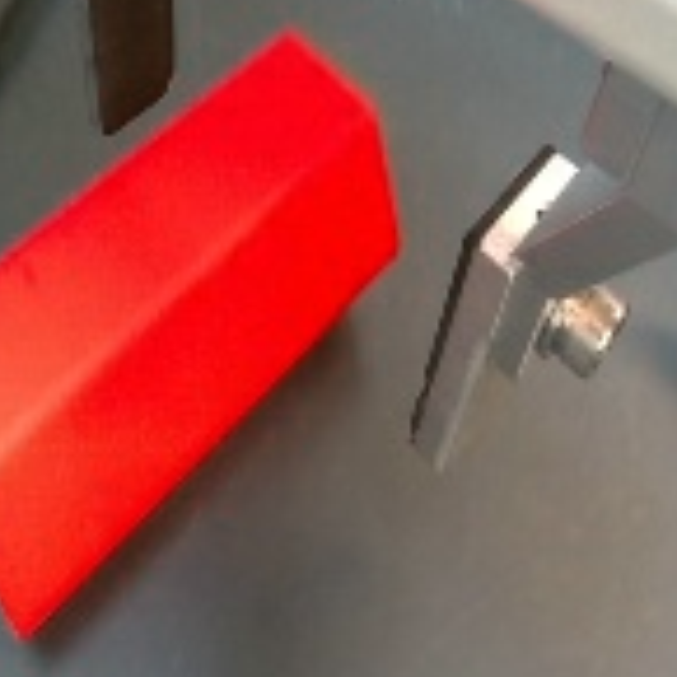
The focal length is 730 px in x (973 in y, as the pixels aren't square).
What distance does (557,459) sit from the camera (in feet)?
0.579

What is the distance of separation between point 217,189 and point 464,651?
0.283 ft

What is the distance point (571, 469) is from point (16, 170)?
6.06 inches

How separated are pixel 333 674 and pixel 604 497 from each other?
70 mm

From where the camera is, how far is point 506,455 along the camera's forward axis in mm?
175

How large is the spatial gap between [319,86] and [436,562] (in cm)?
8.0

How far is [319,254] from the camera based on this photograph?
0.493 ft

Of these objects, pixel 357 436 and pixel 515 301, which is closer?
pixel 515 301

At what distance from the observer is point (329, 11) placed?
23.9 cm

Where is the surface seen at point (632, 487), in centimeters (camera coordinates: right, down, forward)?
(6.6, 2.6, 17.6)

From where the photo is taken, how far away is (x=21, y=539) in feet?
0.377

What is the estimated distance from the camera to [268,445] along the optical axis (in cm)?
16.8

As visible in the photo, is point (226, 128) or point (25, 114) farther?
point (25, 114)

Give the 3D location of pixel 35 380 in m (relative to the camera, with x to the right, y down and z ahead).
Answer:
(-0.050, 0.005, 0.116)

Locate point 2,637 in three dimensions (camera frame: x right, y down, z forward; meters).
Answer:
(-0.069, 0.046, 0.139)

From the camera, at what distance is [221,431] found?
14.2cm

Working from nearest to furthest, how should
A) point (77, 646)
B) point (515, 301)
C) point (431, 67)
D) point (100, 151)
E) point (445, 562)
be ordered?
point (515, 301), point (77, 646), point (445, 562), point (100, 151), point (431, 67)

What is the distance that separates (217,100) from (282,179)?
21 millimetres

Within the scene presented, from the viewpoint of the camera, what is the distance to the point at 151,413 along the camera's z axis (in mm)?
129

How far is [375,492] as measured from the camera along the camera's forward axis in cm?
16.6

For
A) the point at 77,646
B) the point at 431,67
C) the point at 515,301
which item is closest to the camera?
the point at 515,301

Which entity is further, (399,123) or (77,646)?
(399,123)

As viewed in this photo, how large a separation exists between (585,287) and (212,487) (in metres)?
0.087
